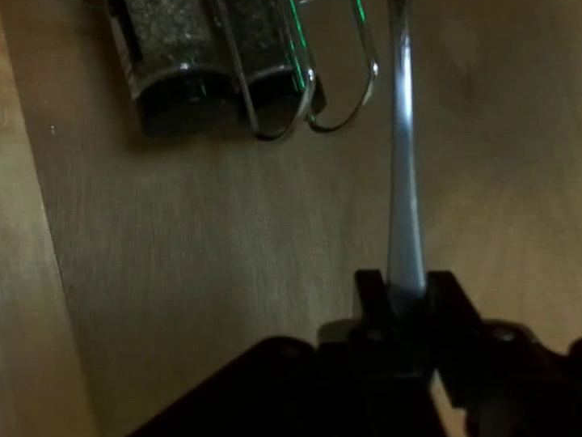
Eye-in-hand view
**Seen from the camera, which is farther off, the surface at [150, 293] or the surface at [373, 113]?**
surface at [373, 113]

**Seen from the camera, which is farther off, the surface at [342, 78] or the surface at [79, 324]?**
surface at [342, 78]

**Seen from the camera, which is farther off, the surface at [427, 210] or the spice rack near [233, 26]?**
surface at [427, 210]

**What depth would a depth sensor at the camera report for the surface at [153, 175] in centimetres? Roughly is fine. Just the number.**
31

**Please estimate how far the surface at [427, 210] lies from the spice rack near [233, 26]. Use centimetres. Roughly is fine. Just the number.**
18

